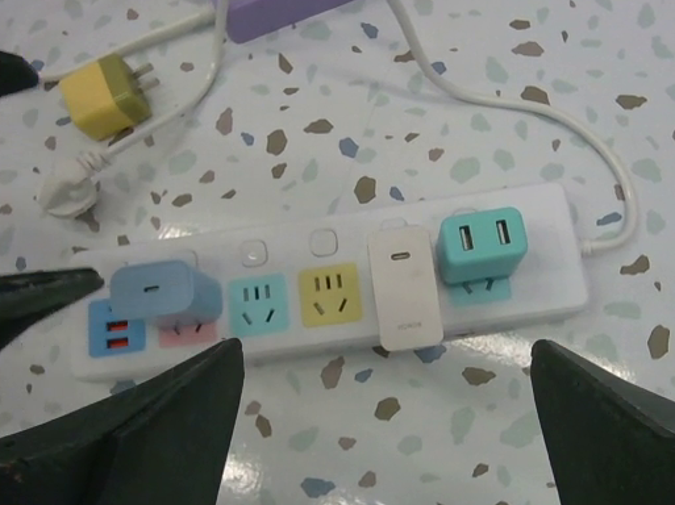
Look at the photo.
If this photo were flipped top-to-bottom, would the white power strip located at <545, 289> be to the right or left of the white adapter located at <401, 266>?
right
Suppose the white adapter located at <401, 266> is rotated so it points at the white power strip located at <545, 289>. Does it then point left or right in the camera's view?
right
